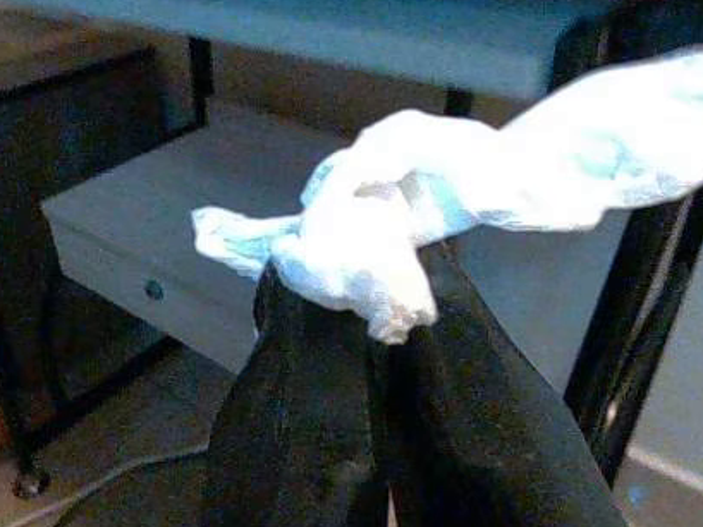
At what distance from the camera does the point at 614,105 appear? 74 millimetres
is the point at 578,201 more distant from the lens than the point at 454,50 no
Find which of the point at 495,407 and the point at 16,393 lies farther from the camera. the point at 16,393
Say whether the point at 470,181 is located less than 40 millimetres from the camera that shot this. no
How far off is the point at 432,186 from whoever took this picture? 74 millimetres
